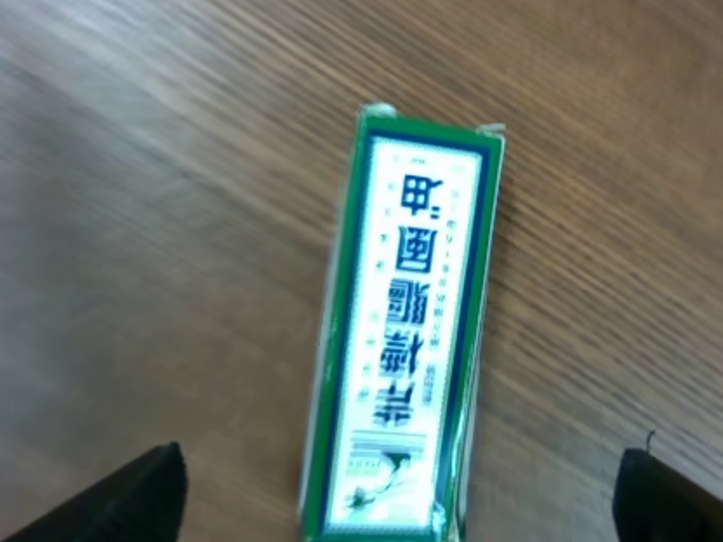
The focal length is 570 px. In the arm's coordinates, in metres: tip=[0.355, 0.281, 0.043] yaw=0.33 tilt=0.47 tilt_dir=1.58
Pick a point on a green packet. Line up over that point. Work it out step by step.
Green packet: pixel (395, 389)
Where the gripper would land: (379, 432)
Gap right in the image ~ 0.003 m
Gap up in the image ~ 0.009 m
Image right, in the arm's axes = (cos(yaw), sin(yaw)) = (cos(0.33), sin(0.33)) = (0.946, 0.324)
Image up, in the arm's axes = (-sin(yaw), cos(yaw)) = (-0.324, 0.946)
Move = gap right * image right + gap up * image up = 0.003 * (0.946, 0.324) + 0.009 * (-0.324, 0.946) = (0.000, 0.009) m
Goal = tip + move = (0.355, 0.281) + (0.000, 0.009) = (0.355, 0.290) m
Length of the move = sqrt(0.000**2 + 0.009**2) = 0.009 m
Lined up before the move (within 0.02 m)? 0.009 < 0.02, so yes
